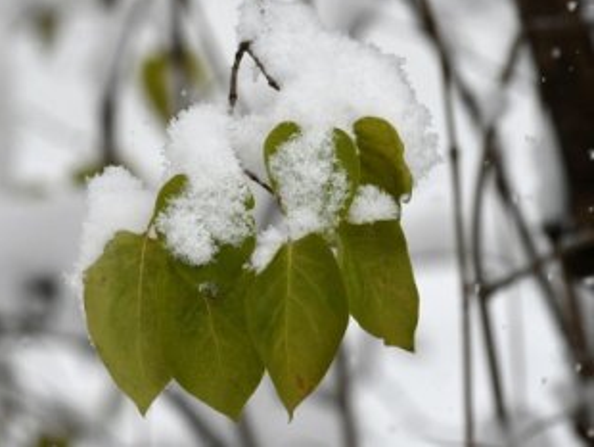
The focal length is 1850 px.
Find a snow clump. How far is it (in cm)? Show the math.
Location: (205, 187)
Opposite edges: (205, 104), (205, 263)
Apparent size = 263 − 104 = 159 px
Actual size ≈ 5.0 cm
Distance = focal length × actual size ÷ apparent size = 1850 × 5.0 ÷ 159 = 58.2 cm
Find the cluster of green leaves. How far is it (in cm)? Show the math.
Location: (257, 305)
Opposite edges: (104, 359), (399, 233)
Apparent size = √((399 − 104)² + (359 − 233)²) = 321 px
Actual size ≈ 10.1 cm
Distance = focal length × actual size ÷ apparent size = 1850 × 10.1 ÷ 321 = 58.2 cm
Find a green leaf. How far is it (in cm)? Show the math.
Location: (297, 317)
Opposite edges: (290, 415), (305, 236)
Apparent size = √((305 − 290)² + (415 − 236)²) = 180 px
Actual size ≈ 5.5 cm
Distance = focal length × actual size ÷ apparent size = 1850 × 5.5 ÷ 180 = 56.5 cm
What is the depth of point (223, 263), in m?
0.580
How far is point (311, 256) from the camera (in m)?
0.576
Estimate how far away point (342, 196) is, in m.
0.573
